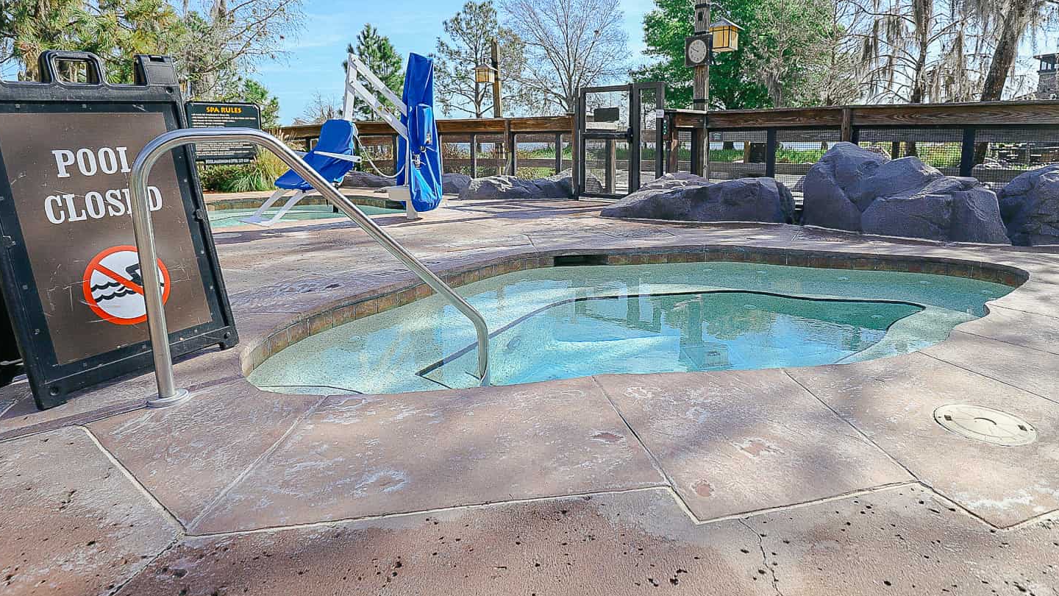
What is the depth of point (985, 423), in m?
1.83
